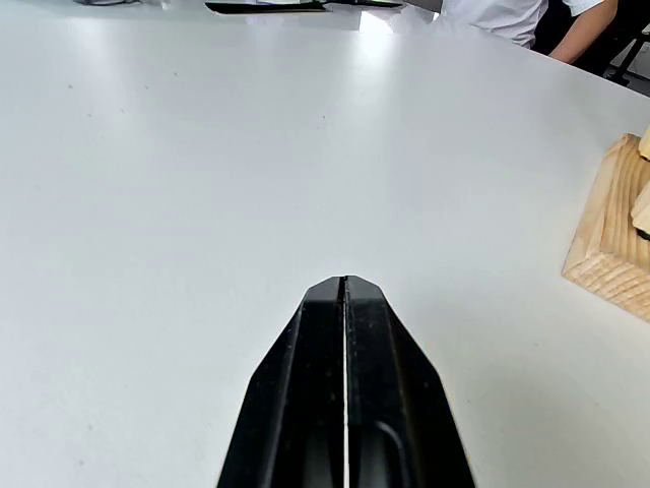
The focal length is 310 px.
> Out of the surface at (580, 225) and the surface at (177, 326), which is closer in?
The surface at (177, 326).
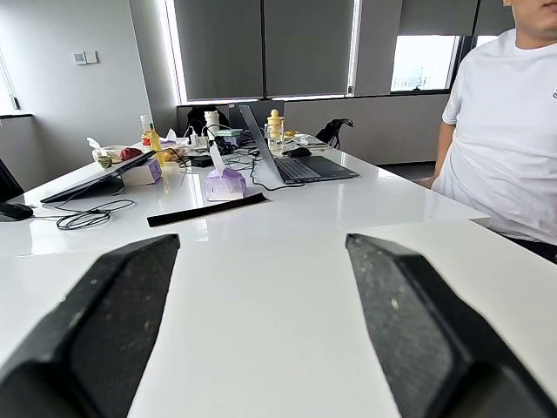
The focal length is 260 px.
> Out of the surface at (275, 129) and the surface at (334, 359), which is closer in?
The surface at (334, 359).
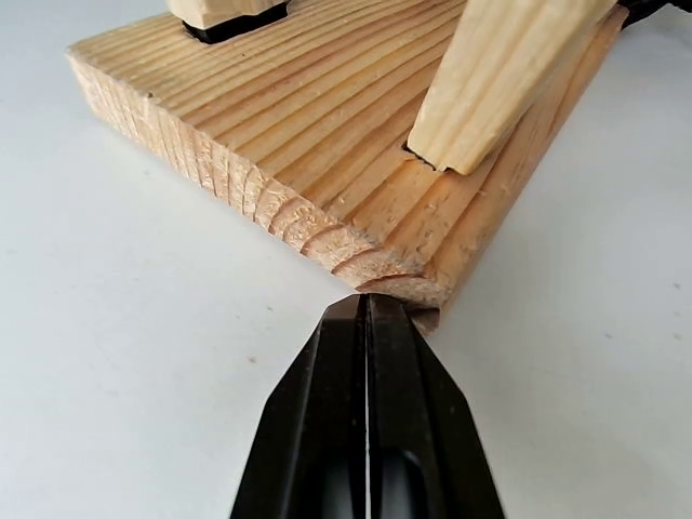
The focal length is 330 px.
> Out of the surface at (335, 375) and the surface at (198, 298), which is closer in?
The surface at (335, 375).
